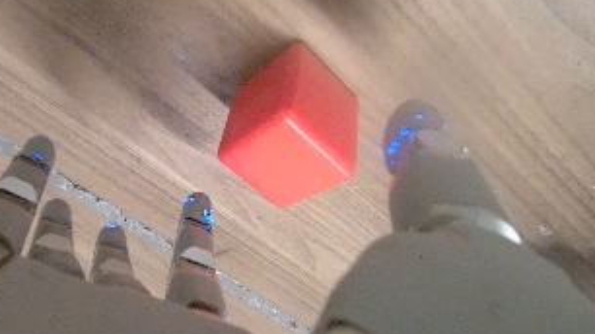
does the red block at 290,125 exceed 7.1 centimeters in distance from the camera yes
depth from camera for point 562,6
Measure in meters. It's about 0.168 meters away.
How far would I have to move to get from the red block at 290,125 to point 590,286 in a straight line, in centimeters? They're about 21.9 centimeters apart.
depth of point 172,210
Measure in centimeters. The depth is 28.6 centimeters.
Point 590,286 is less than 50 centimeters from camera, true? yes
